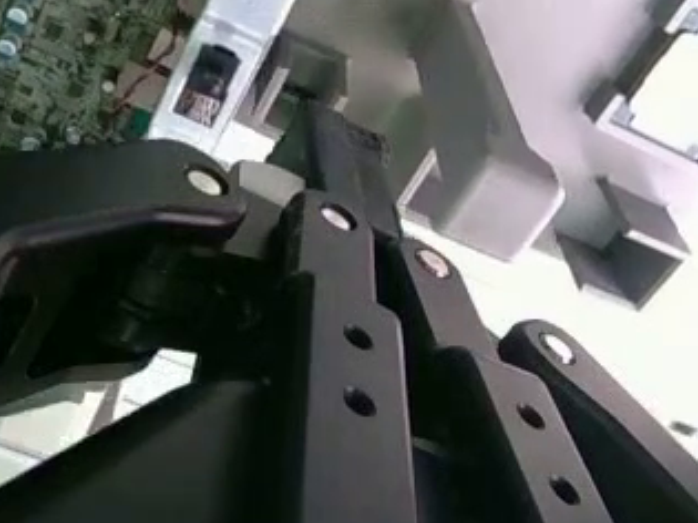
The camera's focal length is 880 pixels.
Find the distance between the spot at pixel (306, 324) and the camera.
I'd say 91mm.

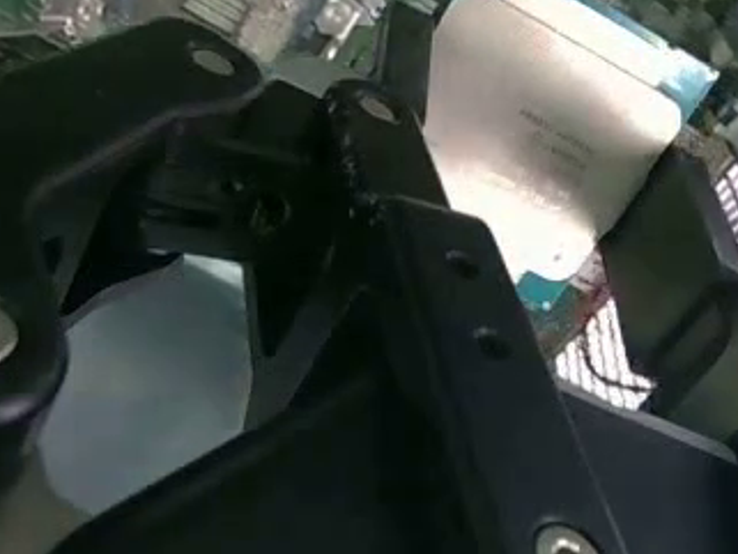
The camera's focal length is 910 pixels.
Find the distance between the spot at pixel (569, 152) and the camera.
I'd say 143mm.

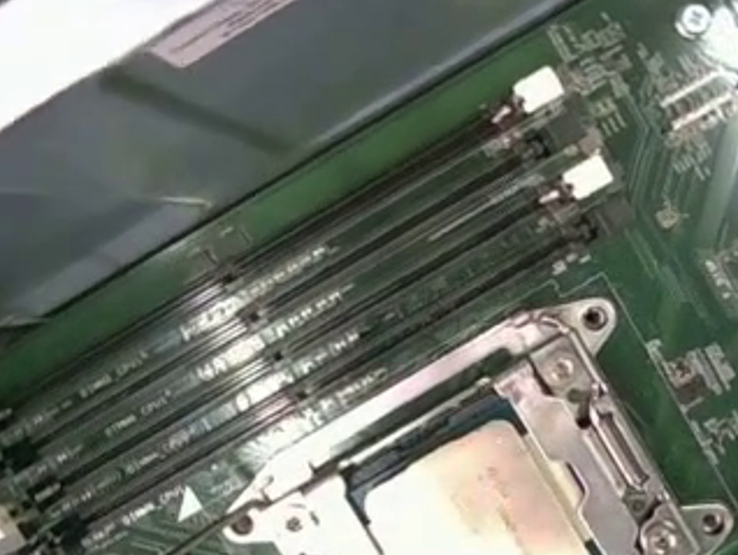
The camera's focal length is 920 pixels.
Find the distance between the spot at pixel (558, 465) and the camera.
I'd say 203mm.

